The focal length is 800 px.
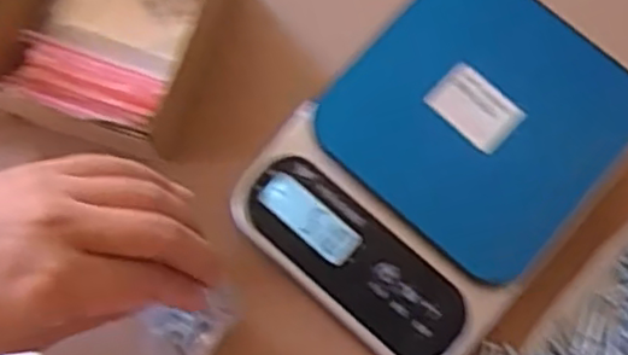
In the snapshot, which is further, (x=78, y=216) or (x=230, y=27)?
(x=230, y=27)

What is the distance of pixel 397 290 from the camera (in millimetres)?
412

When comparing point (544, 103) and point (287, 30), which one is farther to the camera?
point (287, 30)

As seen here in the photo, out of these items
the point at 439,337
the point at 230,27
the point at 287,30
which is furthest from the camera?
the point at 287,30

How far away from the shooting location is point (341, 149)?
0.417 metres

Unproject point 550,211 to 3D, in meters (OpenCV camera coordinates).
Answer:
(0.121, 0.018, 0.405)

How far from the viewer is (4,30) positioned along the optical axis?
0.435 m

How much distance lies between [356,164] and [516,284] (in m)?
0.103

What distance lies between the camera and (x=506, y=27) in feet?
1.388

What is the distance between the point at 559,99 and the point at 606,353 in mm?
135

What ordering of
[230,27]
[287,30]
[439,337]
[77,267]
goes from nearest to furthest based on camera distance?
[77,267] → [439,337] → [230,27] → [287,30]

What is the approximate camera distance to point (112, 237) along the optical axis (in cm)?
32.5

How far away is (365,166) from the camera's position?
414 millimetres

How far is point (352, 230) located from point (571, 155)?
12.1 cm

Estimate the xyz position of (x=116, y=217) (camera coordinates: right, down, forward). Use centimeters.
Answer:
(-8.1, 1.7, 32.9)

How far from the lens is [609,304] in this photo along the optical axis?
0.420 meters

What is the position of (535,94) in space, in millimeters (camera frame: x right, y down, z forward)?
(118, -44, 421)

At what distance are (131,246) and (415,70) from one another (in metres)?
0.179

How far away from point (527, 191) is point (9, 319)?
0.826ft

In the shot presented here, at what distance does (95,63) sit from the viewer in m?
0.432

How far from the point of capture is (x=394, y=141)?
41.6cm

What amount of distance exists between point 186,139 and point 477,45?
0.170 m

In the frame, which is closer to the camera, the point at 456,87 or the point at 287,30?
the point at 456,87
